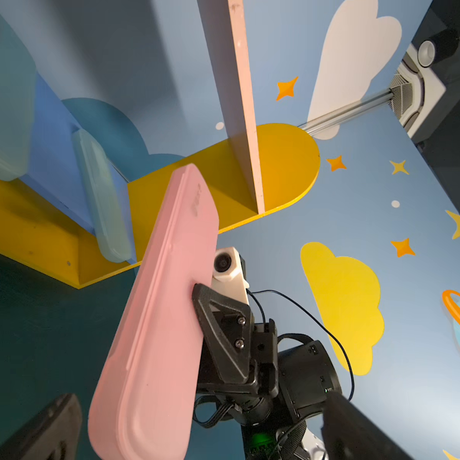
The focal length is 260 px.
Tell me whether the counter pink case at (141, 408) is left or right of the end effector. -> left
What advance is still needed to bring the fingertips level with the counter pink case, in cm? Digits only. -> 1.9
